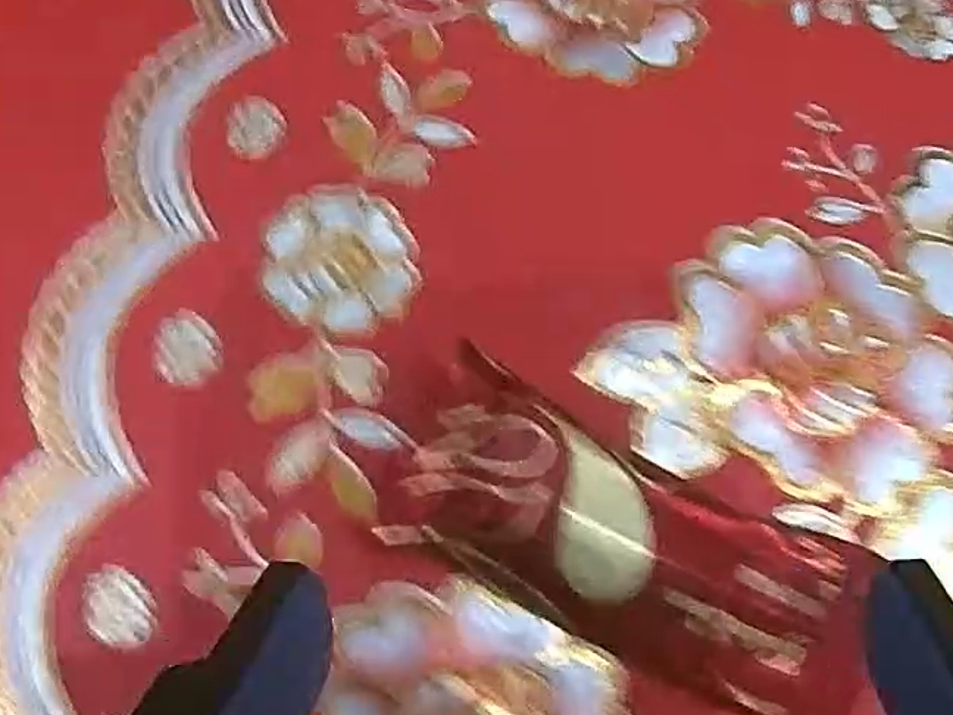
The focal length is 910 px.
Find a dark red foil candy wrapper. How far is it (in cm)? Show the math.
Pixel: (741, 608)
Edge pixels: (589, 641), (670, 479)
Span in pixels = sqrt((670 - 589)^2 + (641 - 479)^2) = 181 px
Real span ≈ 3.1 cm
Depth = focal length * real span / span in pixels = 910 * 3.1 / 181 = 15.6 cm
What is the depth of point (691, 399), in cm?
16.2
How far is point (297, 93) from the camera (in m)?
0.165
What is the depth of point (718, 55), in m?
0.192
